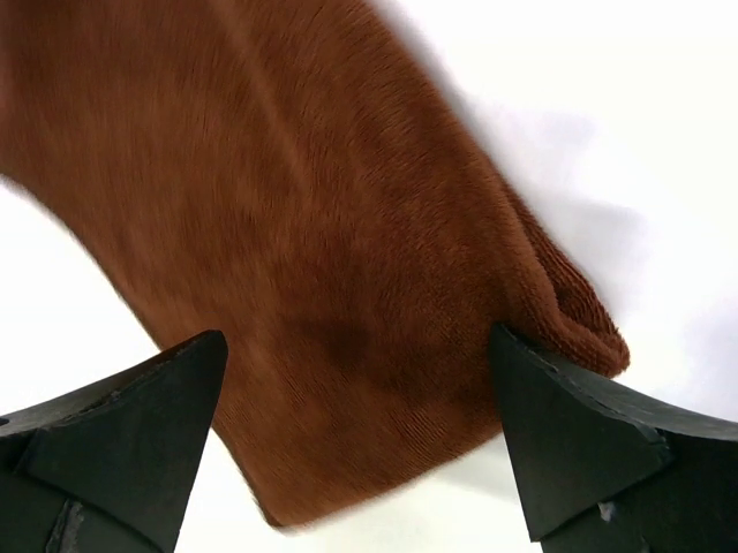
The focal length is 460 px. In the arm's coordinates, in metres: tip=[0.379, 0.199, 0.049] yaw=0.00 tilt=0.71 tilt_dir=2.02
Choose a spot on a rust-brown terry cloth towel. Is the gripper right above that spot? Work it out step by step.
Rust-brown terry cloth towel: at (268, 177)
Where the gripper would land: (359, 334)
Offset right in the image ~ -0.031 m
Offset up in the image ~ 0.052 m
Image right, in the arm's axes = (cos(yaw), sin(yaw)) = (cos(0.00), sin(0.00)) = (1.000, 0.000)
Image up, in the arm's axes = (-sin(yaw), cos(yaw)) = (0.000, 1.000)
Move = offset right * image right + offset up * image up = -0.031 * (1.000, 0.000) + 0.052 * (0.000, 1.000) = (-0.031, 0.052) m
Goal = tip + move = (0.379, 0.199) + (-0.031, 0.052) = (0.348, 0.251) m
Distance to move = sqrt((-0.031)**2 + 0.052**2) = 0.061 m
Lined up (within 0.02 m)? 0.061 >= 0.02, so no
